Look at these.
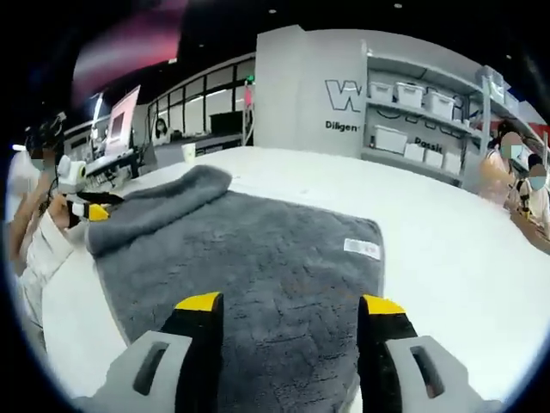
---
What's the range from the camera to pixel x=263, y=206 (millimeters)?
337 mm.

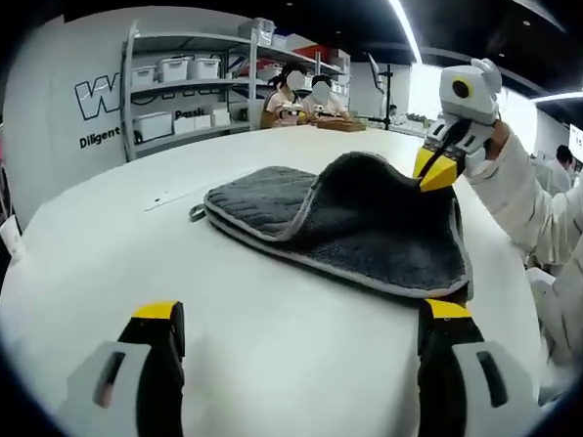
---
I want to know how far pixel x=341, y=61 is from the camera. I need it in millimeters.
3749 mm.

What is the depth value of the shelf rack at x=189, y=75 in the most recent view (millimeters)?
1610 mm.

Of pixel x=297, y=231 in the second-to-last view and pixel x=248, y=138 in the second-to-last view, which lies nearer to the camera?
Pixel x=297, y=231 in the second-to-last view.

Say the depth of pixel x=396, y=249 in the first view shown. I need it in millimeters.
231 mm.

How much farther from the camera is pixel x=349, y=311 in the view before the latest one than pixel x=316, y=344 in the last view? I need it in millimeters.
22 mm.

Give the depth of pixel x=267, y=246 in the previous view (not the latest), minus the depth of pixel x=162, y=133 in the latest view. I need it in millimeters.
-1533 mm.

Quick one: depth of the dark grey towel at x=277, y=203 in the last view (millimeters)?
254 mm.

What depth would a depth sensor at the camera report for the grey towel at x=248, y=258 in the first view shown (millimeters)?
215 mm.

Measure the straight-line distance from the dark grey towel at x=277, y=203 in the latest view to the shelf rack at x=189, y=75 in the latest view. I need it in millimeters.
2285 mm.

